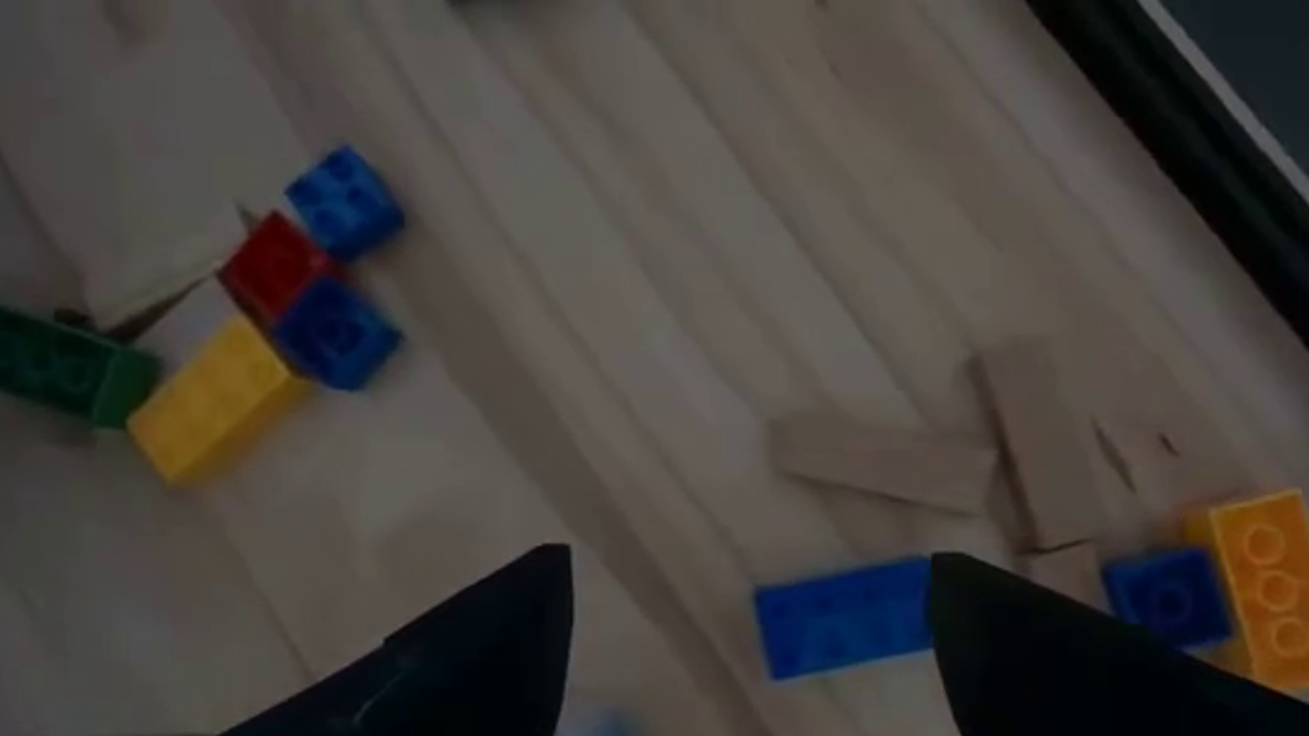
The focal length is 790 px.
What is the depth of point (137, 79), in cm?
34.1
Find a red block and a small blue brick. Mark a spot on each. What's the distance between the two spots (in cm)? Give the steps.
Red block: at (279, 259), depth ≈ 30.5 cm
Small blue brick: at (842, 620), depth ≈ 27.9 cm
Gap across the image ≈ 25.1 cm
Depth gap = 30.5 - 27.9 = 2.6 cm
Distance = sqrt(gap across the image^2 + depth gap^2) = sqrt(25.1^2 + 2.6^2) = 25.2 cm
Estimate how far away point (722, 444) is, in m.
0.308
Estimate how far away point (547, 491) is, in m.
0.311
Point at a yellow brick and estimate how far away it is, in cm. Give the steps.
Pixel: (230, 393)
Edge pixels: (154, 466), (273, 351)
Span in the image = sqrt((273 - 154)^2 + (466 - 351)^2) = 165 px
Actual span ≈ 6.4 cm
Depth = focal length * actual span / span in the image = 790 * 6.4 / 165 = 30.6 cm
